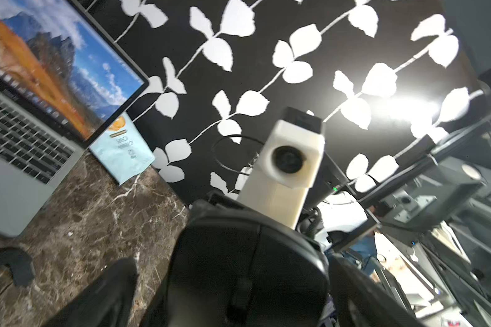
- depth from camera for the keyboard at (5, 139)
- 0.339 m
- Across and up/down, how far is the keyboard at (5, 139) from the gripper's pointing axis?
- left 0.367 m / down 0.054 m
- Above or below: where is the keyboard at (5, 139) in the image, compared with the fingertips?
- above
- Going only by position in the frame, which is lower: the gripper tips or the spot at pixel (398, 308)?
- the spot at pixel (398, 308)
